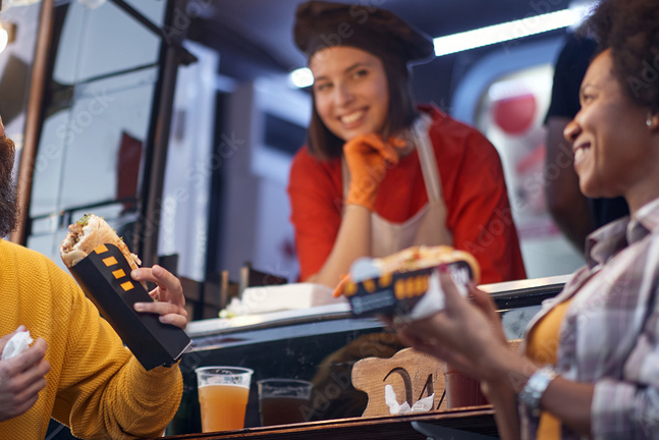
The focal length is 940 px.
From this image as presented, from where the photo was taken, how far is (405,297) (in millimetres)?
1444

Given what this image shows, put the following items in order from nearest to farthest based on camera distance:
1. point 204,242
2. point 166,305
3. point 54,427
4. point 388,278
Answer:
1. point 388,278
2. point 166,305
3. point 54,427
4. point 204,242

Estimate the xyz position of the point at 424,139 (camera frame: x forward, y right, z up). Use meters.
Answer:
(4.71, 0.47, 0.40)

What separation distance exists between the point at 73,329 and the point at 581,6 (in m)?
4.03

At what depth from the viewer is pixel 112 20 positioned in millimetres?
5031

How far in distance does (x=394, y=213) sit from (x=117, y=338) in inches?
85.3

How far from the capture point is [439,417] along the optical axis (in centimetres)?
210

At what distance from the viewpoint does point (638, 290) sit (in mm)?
1515

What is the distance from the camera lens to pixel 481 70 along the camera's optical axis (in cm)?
686

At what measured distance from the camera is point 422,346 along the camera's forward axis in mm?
1546

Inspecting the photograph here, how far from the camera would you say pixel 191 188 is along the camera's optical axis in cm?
586

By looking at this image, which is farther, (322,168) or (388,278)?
(322,168)

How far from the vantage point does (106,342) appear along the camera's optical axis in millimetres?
2660

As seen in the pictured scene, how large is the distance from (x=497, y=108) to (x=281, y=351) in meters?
4.00

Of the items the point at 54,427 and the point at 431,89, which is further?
the point at 431,89

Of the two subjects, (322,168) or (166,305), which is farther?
(322,168)

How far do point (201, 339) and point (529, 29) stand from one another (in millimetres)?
3856

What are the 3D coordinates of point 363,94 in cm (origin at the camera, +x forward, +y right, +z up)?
(469, 17, 63)

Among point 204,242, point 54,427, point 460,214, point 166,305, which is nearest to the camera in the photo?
point 166,305

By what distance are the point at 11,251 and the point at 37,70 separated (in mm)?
2527

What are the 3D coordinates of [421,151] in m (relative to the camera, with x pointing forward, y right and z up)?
(4.68, 0.45, 0.34)

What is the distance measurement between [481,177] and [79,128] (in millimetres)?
2122

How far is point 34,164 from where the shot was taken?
4976mm
